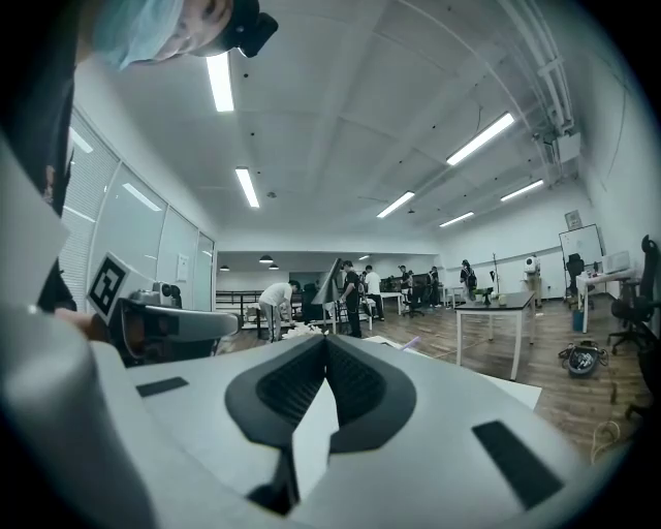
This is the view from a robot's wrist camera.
What distance is the spot at pixel (332, 293) from the camera at?
A: 0.18m
B: 0.37m
C: 0.77m
D: 1.59m
Answer:
C
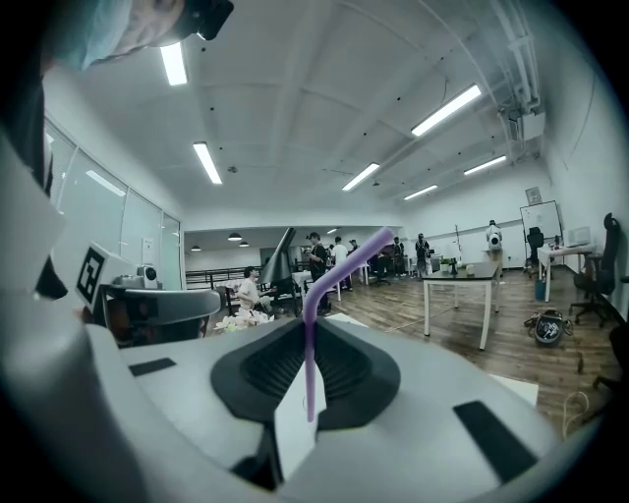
What distance is the spot at pixel (353, 159) from the camera at?
A: 6.16m
B: 3.59m
Answer:
B
